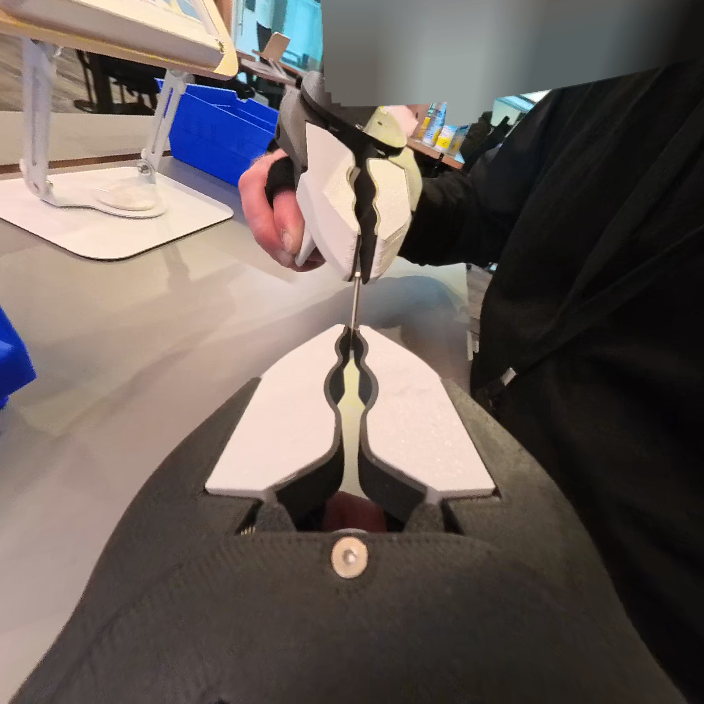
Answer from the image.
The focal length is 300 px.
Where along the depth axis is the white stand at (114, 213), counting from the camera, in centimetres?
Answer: 33.2
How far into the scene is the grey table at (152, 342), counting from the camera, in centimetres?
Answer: 23.9
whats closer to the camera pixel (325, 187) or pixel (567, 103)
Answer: pixel (325, 187)
